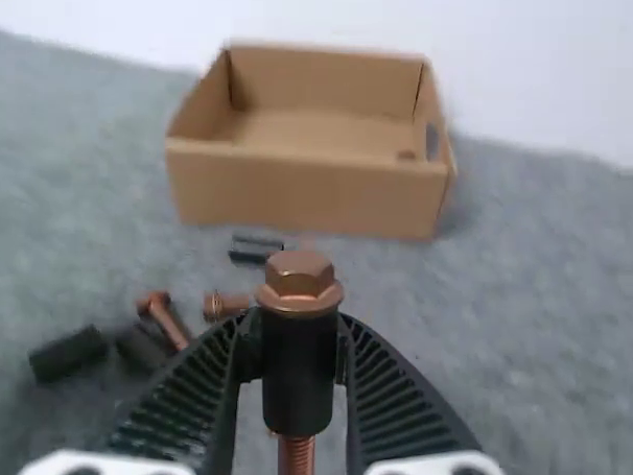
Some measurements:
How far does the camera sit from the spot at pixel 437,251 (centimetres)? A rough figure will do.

Approximately 34 centimetres.

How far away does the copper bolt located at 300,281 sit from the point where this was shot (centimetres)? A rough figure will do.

Its depth is about 11 centimetres.

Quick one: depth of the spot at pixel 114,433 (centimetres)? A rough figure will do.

Looks like 8 centimetres.

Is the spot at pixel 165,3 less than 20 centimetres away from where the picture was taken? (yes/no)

no

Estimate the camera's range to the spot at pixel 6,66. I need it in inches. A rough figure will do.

21 inches.

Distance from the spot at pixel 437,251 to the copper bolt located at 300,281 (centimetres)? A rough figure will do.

Just about 25 centimetres.

